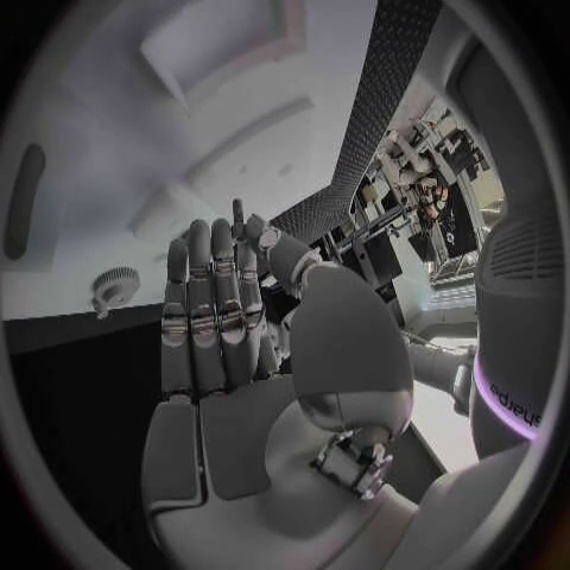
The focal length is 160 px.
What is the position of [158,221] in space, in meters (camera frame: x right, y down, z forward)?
(-0.112, -0.046, 0.117)

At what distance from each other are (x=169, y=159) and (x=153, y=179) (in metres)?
0.02

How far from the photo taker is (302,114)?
0.333 feet

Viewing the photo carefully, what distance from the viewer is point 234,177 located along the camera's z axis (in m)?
0.13

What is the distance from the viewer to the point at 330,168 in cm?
19.7

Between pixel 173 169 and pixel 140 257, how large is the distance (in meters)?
0.10

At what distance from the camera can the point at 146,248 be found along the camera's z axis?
0.437 feet

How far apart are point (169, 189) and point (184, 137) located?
4.0 centimetres

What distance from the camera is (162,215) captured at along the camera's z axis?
0.376 feet

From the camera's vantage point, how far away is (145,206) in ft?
0.31

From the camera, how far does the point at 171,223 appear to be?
0.13 m

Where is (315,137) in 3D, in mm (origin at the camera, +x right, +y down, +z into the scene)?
(34, -118, 132)

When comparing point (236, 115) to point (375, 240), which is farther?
point (375, 240)

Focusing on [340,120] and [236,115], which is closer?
[236,115]

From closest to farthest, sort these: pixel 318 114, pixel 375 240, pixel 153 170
1. pixel 153 170
2. pixel 318 114
3. pixel 375 240

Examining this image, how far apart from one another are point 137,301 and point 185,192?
0.21 meters

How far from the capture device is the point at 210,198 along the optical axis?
0.456 ft

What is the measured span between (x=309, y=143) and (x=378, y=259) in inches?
47.35

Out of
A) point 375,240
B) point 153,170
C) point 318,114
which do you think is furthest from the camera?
point 375,240

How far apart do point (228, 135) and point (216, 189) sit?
4.9 cm

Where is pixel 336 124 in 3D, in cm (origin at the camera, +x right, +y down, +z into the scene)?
(5.6, -12.9, 12.4)

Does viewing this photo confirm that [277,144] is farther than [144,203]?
Yes

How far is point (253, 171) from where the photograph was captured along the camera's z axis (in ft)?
0.46
